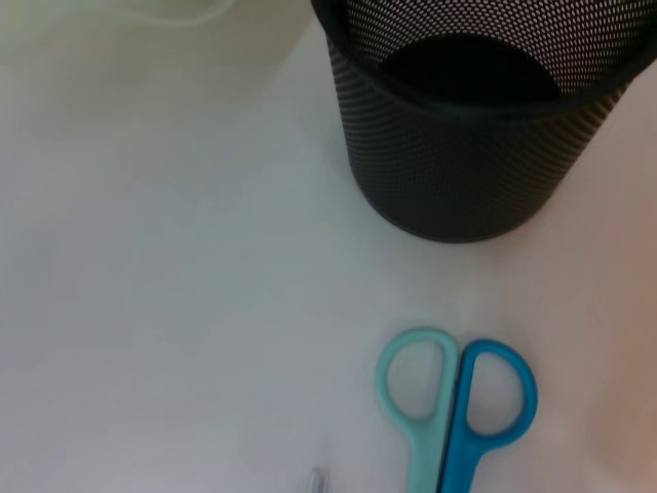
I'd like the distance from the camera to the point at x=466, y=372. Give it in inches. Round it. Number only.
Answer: 8
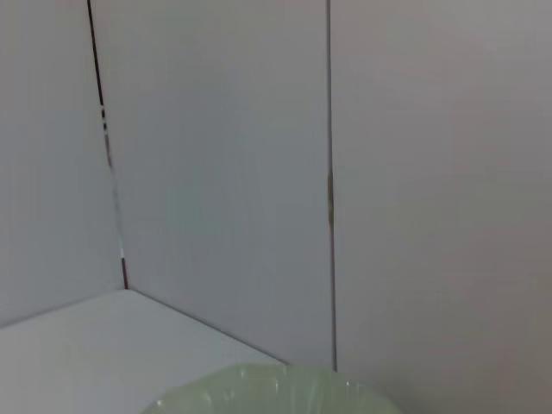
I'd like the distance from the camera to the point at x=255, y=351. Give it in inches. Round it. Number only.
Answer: 23
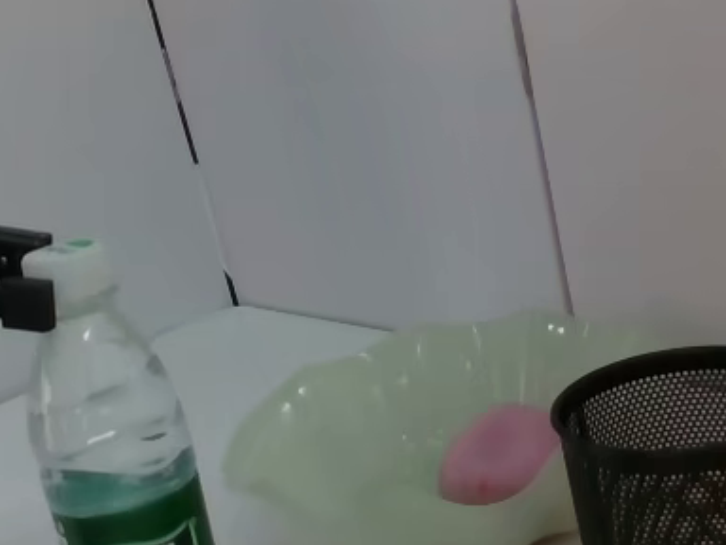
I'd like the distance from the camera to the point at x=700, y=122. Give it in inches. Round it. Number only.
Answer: 22
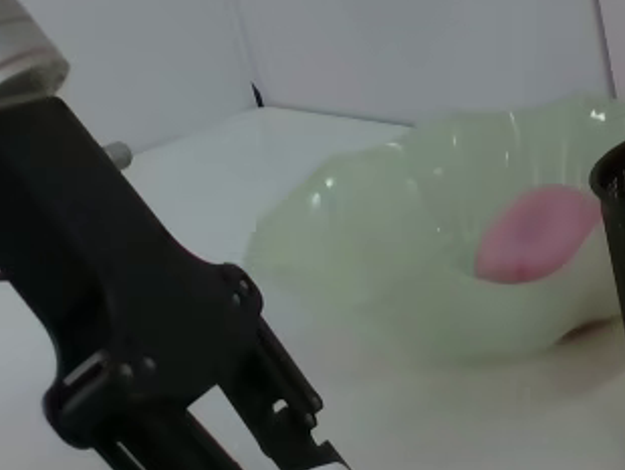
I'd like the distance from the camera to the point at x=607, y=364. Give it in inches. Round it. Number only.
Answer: 18
